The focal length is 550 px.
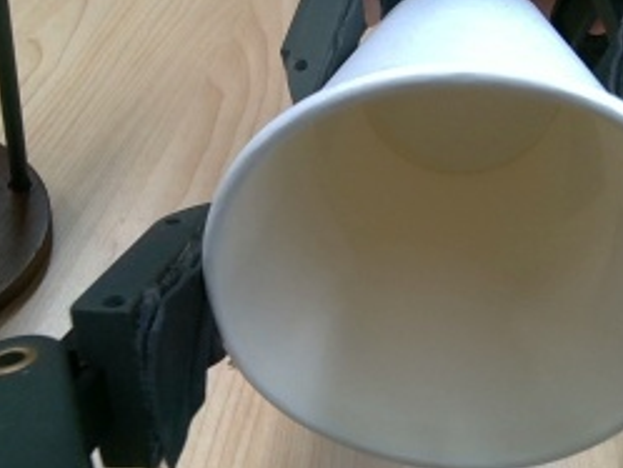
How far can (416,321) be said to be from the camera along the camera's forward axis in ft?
0.33

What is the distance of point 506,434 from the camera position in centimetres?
8.4

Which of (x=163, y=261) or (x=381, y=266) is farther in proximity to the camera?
(x=381, y=266)

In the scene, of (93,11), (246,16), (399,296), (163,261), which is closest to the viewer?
(163,261)

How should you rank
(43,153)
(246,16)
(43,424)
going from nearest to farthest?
1. (43,424)
2. (43,153)
3. (246,16)

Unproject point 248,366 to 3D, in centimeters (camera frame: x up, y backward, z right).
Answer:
(-2.0, -8.2, -0.9)

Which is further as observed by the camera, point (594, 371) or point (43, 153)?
point (43, 153)

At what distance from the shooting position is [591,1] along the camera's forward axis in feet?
0.42

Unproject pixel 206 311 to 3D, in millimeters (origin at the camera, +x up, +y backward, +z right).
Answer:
(-12, -85, -16)

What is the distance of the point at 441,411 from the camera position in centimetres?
8.9

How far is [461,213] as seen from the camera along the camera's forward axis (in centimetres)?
11.1

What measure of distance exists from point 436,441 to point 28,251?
19.4 cm

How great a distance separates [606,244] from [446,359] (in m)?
0.03

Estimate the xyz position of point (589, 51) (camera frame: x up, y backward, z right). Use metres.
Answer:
(0.048, -0.135, 0.073)

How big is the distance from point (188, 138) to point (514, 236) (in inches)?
9.14

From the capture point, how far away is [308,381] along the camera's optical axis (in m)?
0.09

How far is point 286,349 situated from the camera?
0.09m

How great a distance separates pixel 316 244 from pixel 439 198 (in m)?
0.03

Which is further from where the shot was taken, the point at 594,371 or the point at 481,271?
the point at 481,271

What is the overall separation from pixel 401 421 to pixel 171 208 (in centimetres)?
20.3

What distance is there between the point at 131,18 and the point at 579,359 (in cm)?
35.6

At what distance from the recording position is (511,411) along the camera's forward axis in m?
0.09

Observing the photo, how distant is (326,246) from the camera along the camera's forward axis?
100 millimetres
